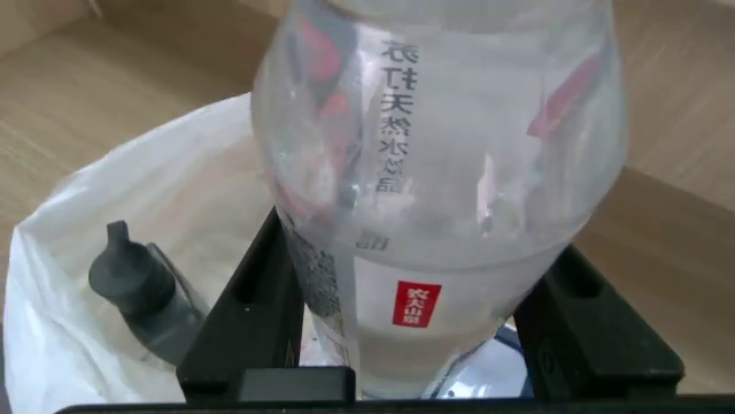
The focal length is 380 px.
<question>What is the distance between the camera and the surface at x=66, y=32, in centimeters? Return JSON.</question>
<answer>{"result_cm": 42.2}</answer>
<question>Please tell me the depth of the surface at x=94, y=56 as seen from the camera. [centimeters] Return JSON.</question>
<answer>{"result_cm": 40.5}</answer>
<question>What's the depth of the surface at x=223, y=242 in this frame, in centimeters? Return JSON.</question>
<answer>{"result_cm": 35.7}</answer>
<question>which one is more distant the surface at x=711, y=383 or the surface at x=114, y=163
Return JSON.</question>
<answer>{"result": "surface at x=711, y=383"}</answer>
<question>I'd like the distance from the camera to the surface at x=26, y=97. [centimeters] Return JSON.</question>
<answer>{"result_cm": 36.4}</answer>
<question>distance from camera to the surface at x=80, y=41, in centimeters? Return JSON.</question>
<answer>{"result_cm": 41.6}</answer>
